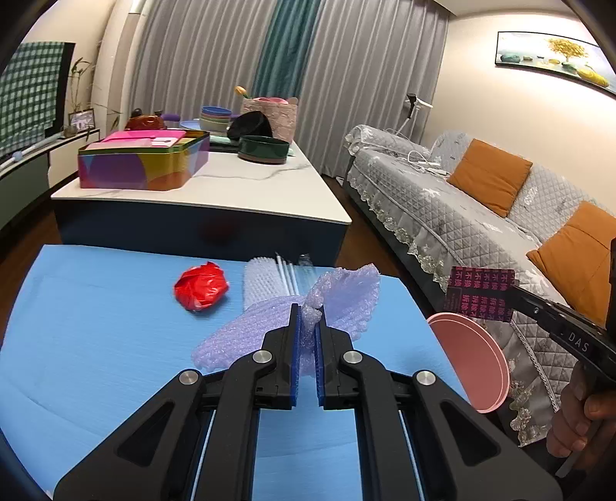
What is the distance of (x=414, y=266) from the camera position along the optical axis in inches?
36.68

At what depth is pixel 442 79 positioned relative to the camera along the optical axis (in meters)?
1.628

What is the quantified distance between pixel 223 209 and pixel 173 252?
0.121m

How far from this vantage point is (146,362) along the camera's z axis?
197 mm

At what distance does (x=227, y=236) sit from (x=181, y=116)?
6.519 ft

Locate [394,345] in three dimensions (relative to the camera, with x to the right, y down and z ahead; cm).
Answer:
(12.4, 13.6, 30.7)

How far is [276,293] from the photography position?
315 millimetres

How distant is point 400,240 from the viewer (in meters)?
1.038

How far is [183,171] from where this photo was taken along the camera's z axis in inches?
13.78

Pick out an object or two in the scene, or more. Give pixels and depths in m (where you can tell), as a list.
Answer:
- pink bin [472,358]: 0.419 m
- white counter [231,185]: 0.403 m
- crumpled red wrapper [201,285]: 0.285 m
- blue table [96,332]

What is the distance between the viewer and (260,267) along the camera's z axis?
1.114 feet

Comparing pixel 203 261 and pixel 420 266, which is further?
pixel 420 266

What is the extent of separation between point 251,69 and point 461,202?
73.62 inches

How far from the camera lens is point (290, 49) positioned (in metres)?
1.474

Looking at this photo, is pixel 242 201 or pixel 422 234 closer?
pixel 242 201

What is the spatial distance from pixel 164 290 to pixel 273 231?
0.188m

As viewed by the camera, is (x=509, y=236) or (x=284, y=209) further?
(x=509, y=236)

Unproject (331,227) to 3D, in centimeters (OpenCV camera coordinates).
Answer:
(3.7, -3.9, 37.8)
